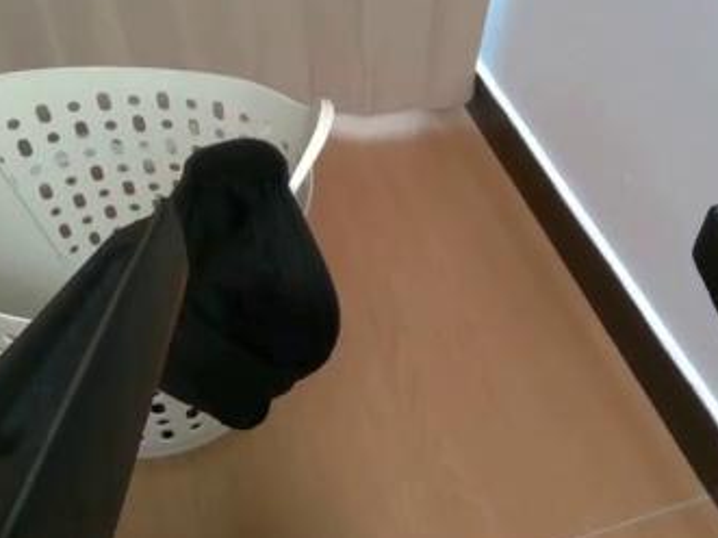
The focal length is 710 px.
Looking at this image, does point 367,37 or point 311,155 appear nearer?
point 311,155

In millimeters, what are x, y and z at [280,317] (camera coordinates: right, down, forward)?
(-60, 39, 566)

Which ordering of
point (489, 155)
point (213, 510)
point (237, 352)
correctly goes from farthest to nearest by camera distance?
point (489, 155) > point (213, 510) > point (237, 352)

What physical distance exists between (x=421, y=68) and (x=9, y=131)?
2.294ft

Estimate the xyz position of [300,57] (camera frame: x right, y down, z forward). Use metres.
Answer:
(-0.094, -0.352, 1.176)

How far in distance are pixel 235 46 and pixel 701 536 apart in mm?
957

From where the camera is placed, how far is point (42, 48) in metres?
1.05

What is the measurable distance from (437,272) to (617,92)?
365 mm

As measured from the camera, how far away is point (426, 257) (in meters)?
1.10

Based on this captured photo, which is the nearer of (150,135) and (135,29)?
(150,135)

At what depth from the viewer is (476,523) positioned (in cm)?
81.6

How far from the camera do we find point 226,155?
2.115ft

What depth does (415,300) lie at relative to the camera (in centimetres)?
103.6

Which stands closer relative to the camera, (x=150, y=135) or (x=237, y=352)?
(x=237, y=352)

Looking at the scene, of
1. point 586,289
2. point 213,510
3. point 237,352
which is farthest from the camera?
point 586,289

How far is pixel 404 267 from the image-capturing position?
3.533ft

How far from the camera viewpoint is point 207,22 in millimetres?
1085

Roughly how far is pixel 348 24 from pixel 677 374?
0.73m

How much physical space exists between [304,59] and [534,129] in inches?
15.70

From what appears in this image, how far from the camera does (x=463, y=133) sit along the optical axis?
1308mm

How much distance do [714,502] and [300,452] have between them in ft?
1.68

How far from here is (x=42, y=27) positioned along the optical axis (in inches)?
40.41

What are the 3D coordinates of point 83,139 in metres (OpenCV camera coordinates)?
(-0.337, -0.159, 0.880)
